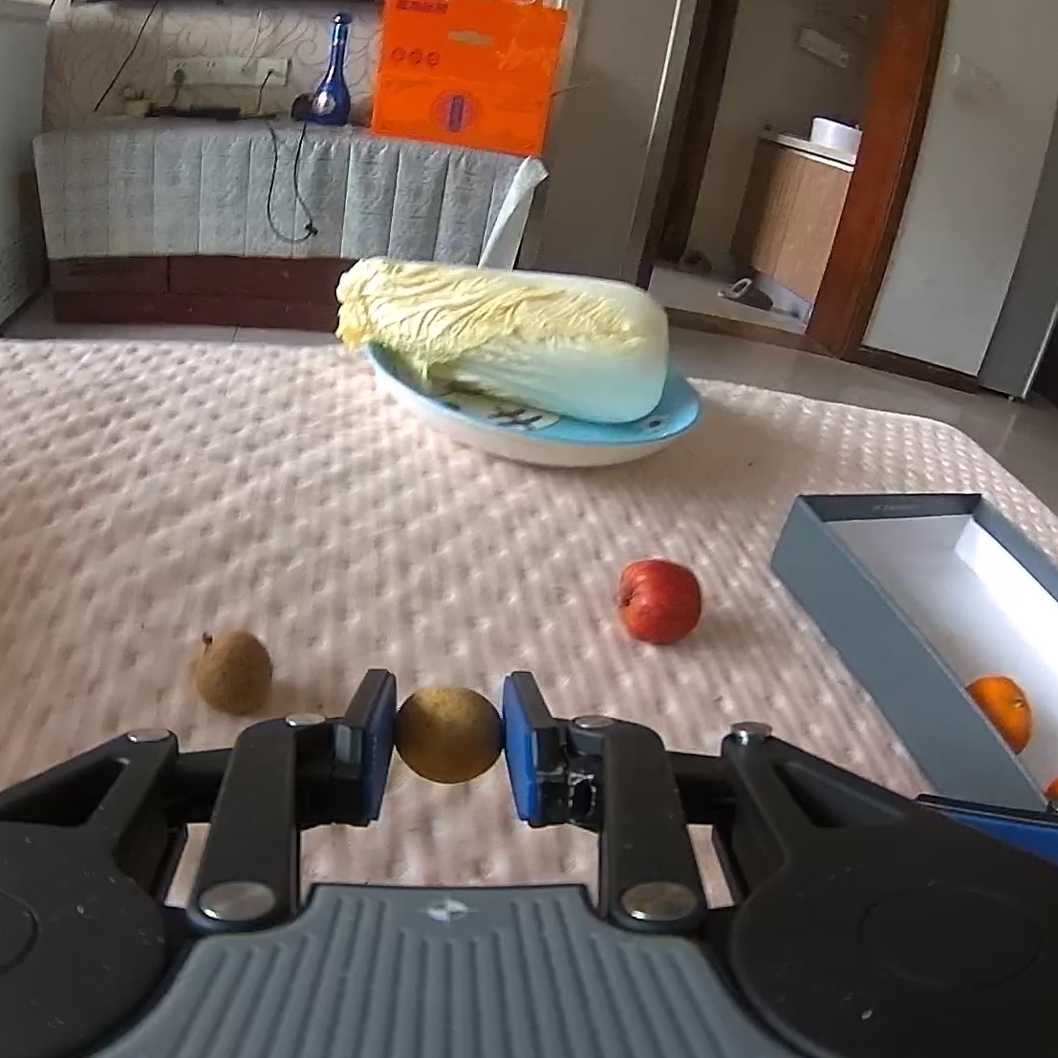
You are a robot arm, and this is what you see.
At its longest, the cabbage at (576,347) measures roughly 19.2 cm.
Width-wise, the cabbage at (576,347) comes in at 7.3 cm.
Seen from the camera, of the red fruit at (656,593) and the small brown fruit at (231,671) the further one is the red fruit.
